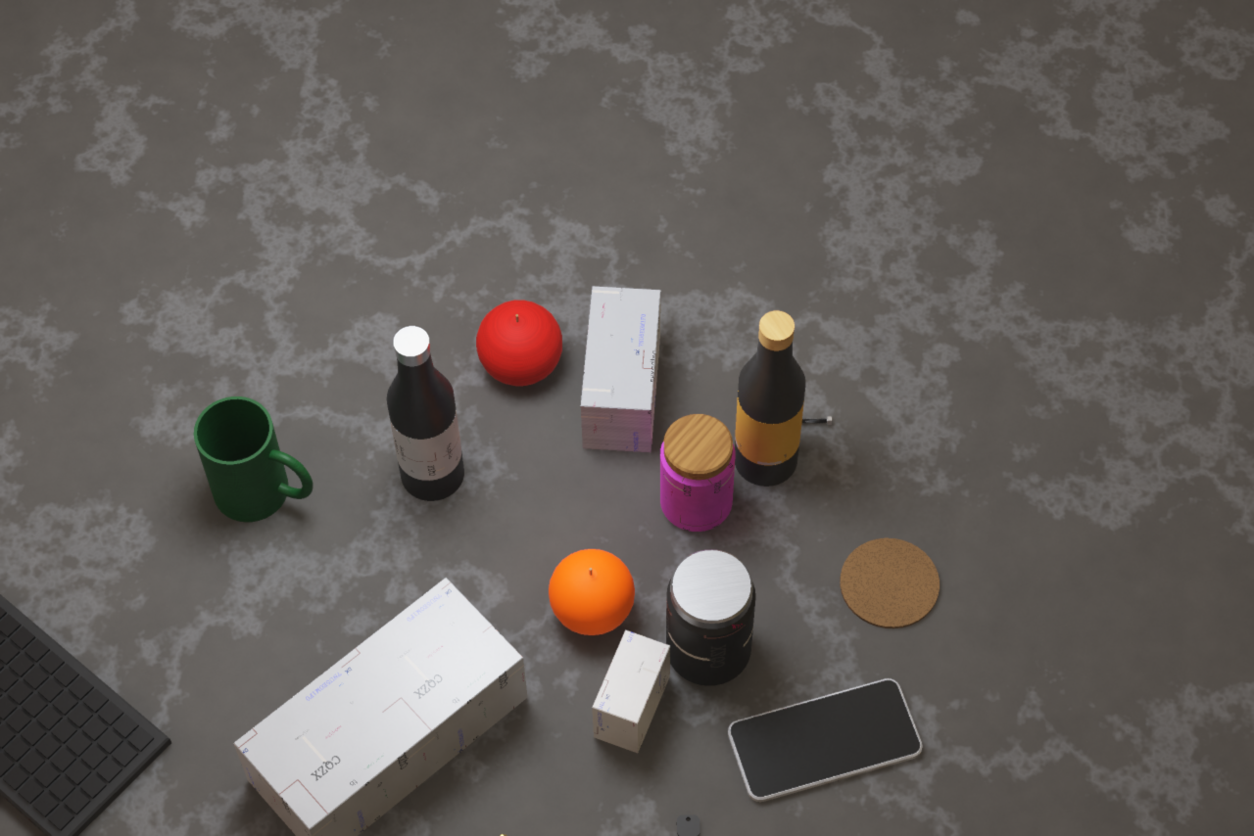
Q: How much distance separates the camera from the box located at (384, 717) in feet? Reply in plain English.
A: I'd estimate 6.6 feet.
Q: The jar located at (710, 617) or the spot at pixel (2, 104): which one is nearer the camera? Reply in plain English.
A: The jar located at (710, 617) is nearer the lens.
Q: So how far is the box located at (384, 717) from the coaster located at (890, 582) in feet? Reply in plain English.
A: Estimated: 1.6 feet.
